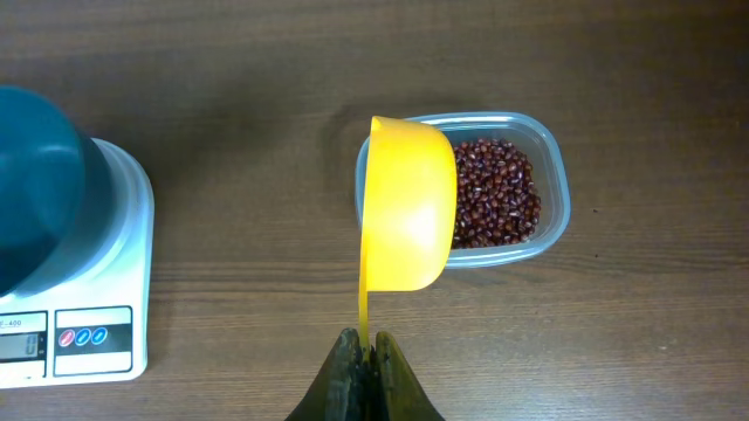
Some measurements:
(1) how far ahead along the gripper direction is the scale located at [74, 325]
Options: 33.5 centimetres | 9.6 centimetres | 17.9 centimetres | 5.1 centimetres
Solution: 17.9 centimetres
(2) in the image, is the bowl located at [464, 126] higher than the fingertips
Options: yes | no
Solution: yes
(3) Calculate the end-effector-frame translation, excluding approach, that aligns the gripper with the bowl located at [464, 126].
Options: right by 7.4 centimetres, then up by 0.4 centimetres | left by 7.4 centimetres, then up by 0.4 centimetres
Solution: right by 7.4 centimetres, then up by 0.4 centimetres
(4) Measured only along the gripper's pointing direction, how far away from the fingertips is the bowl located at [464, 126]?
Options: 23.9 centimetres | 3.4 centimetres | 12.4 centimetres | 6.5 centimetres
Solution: 23.9 centimetres
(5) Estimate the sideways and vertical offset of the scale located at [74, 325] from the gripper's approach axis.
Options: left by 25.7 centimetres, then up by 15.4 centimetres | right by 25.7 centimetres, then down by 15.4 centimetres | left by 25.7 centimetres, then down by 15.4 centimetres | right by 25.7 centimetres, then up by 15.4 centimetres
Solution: left by 25.7 centimetres, then down by 15.4 centimetres
